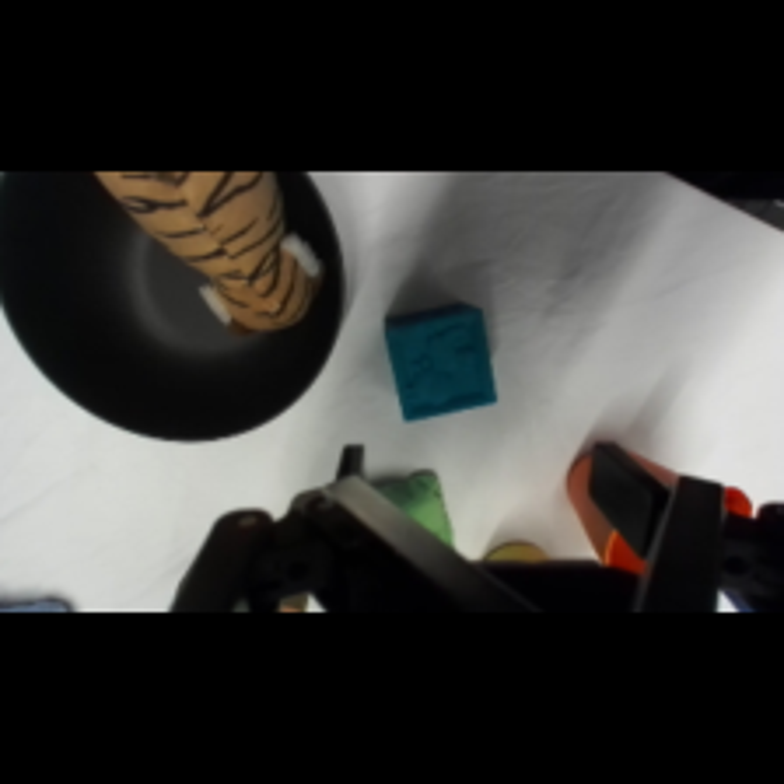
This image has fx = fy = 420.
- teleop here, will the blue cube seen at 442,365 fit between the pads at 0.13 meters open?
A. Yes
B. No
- A
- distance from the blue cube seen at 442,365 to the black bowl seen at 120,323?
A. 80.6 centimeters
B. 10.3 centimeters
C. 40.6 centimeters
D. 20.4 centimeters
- D
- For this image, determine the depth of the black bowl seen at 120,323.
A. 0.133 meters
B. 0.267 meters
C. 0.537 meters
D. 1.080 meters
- B
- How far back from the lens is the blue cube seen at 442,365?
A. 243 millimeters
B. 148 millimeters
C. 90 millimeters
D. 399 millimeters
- A
